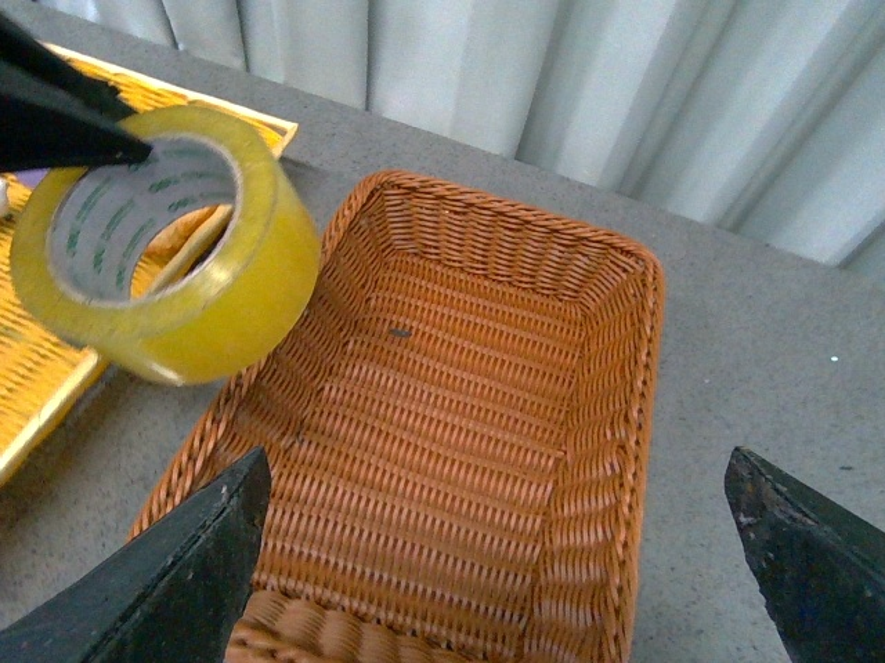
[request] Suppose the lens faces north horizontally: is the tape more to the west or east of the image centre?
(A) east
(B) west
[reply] (B)
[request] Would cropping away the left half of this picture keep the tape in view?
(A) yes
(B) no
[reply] (B)
